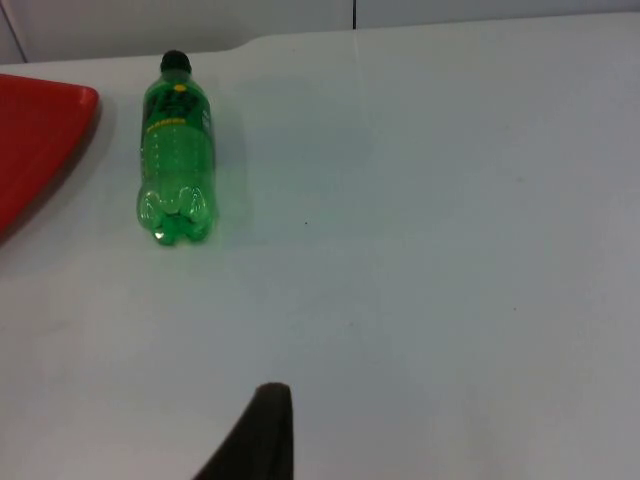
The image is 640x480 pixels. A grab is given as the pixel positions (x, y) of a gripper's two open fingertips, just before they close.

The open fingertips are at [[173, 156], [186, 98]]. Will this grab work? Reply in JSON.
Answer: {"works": false, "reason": "too_narrow"}

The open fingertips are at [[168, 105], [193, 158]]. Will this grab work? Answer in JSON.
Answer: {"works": false, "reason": "too_narrow"}

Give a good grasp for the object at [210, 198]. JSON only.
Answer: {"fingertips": [[136, 136], [223, 128]]}

